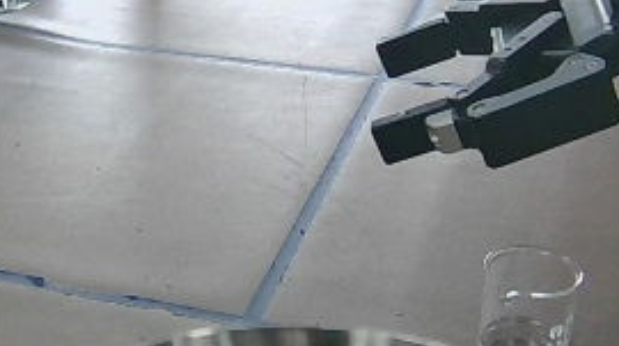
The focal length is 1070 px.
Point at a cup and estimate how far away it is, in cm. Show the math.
Location: (530, 292)
Opposite edges: (482, 307), (572, 324)
Size in the image = √((572 − 482)² + (324 − 307)²) = 92 px
True size ≈ 4.7 cm
Distance from the camera = focal length × true size ÷ size in the image = 1070 × 4.7 ÷ 92 = 54.7 cm
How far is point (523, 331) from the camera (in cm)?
55.9
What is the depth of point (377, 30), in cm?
106.3
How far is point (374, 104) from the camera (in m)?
0.897
